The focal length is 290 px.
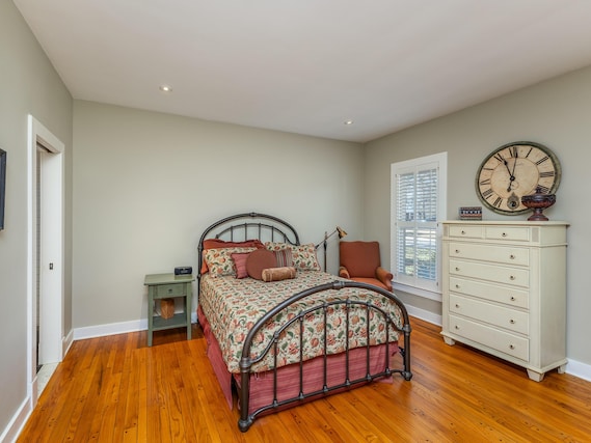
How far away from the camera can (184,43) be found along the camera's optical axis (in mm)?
2148

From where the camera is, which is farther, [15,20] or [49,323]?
[49,323]

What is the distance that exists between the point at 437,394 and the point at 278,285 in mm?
1592

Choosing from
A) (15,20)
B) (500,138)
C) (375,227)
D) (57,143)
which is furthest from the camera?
(375,227)

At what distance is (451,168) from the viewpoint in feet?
12.2

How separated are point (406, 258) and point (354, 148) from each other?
206 centimetres

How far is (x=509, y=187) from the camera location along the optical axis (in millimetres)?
3144

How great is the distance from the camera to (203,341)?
3.23 m

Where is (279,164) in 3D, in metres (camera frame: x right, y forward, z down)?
(-0.25, 4.38, -0.87)

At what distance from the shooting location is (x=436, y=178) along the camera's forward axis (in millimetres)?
3911

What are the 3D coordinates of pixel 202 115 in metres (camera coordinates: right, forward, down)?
(-1.22, 3.67, -1.37)

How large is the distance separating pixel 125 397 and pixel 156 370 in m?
0.41

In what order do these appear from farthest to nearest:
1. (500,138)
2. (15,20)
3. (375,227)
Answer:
1. (375,227)
2. (500,138)
3. (15,20)

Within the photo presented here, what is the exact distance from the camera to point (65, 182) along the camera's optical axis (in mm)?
2849

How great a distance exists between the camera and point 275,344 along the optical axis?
2001mm

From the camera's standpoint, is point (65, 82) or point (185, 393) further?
point (65, 82)

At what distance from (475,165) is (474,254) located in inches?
44.2

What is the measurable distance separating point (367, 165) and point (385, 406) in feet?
12.5

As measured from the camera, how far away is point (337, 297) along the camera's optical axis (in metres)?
2.37

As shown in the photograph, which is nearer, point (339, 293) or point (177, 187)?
point (339, 293)

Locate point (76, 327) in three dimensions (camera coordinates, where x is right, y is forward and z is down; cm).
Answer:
(-249, 313, 120)

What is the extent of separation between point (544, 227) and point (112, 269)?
442 centimetres

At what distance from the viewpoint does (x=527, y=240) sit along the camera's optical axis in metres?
2.66
